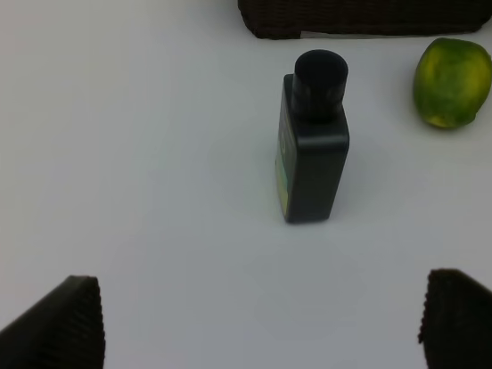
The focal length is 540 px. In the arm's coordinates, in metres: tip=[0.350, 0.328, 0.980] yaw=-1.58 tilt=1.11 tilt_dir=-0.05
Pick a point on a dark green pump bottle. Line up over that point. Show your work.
Dark green pump bottle: pixel (313, 128)
Spot straight below the gripper: below the image
Offset right in the image ≈ 0.047 m
Offset up in the image ≈ 0.173 m
Image right, in the arm's axes = (cos(yaw), sin(yaw)) = (cos(-1.58), sin(-1.58)) = (-0.009, -1.000)
Image up, in the arm's axes = (-sin(yaw), cos(yaw)) = (1.000, -0.009)
Move = offset right × image right + offset up × image up = 0.047 × (-0.009, -1.000) + 0.173 × (1.000, -0.009) = (0.173, -0.049) m
New position = tip + move = (0.350, 0.328) + (0.173, -0.049) = (0.523, 0.279) m
Length of the move = √(0.173² + (-0.049)²) = 0.180 m
Lined up to begin with (within 0.02 m)? 0.180 ≥ 0.02, so no
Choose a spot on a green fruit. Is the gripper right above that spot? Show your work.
Green fruit: pixel (455, 70)
Spot straight below the gripper: below the image
Offset right in the image ≈ 0.176 m
Offset up in the image ≈ 0.276 m
Image right, in the arm's axes = (cos(yaw), sin(yaw)) = (cos(-1.58), sin(-1.58)) = (-0.009, -1.000)
Image up, in the arm's axes = (-sin(yaw), cos(yaw)) = (1.000, -0.009)
Move = offset right × image right + offset up × image up = 0.176 × (-0.009, -1.000) + 0.276 × (1.000, -0.009) = (0.274, -0.178) m
New position = tip + move = (0.350, 0.328) + (0.274, -0.178) = (0.624, 0.150) m
Length of the move = √(0.274² + (-0.178)²) = 0.327 m
Lined up (within 0.02 m)? 0.327 ≥ 0.02, so no
